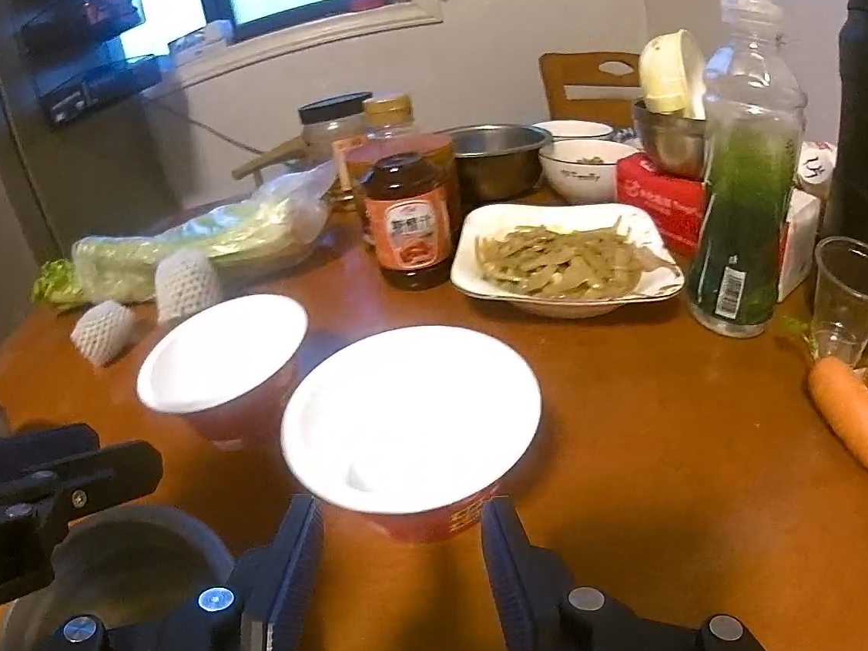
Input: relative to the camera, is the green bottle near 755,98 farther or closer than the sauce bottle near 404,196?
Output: Closer.
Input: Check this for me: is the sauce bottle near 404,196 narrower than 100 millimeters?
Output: Yes.
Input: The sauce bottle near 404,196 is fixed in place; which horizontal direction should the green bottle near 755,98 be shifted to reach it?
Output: Left.
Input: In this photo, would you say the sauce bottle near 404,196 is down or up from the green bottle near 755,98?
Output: Down.
